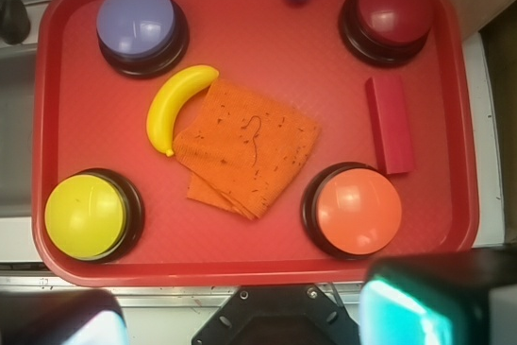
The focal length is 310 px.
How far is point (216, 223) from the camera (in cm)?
28.8
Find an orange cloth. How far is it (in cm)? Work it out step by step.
Position in the image: (248, 149)
Endpoints: (184, 128), (296, 176)
Span in pixels = sqrt((296 - 184)**2 + (176 - 128)**2) = 122 px
Physical span ~ 11.0 cm
Distance from the camera = focal length * physical span / span in pixels = 310 * 11.0 / 122 = 28.0 cm
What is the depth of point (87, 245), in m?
0.253
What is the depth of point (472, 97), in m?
0.310
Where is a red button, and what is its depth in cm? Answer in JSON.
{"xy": [393, 13], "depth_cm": 27.1}
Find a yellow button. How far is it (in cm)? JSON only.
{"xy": [89, 215], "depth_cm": 25.2}
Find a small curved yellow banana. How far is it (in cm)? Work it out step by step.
Position in the image: (178, 106)
Endpoints: (152, 144), (198, 65)
Span in pixels = sqrt((198 - 152)**2 + (144 - 65)**2) = 91 px
Physical span ~ 8.1 cm
Distance from the camera = focal length * physical span / span in pixels = 310 * 8.1 / 91 = 27.6 cm
